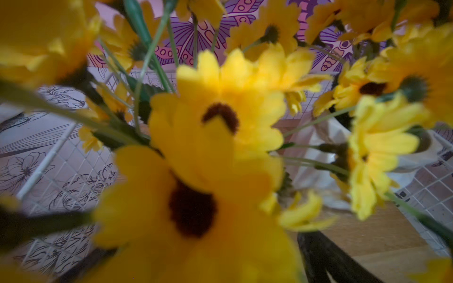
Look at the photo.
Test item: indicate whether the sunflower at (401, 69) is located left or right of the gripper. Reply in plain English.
Right.

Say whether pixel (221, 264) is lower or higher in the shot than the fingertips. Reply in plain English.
Pixel (221, 264) is lower in the shot.

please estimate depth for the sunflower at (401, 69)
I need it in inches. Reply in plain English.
Looks like 3.1 in.

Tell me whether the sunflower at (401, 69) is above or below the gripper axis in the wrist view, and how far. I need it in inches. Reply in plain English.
3.2 in up.

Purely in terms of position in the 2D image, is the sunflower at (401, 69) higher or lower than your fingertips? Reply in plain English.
The sunflower at (401, 69) is higher in the 2D image.

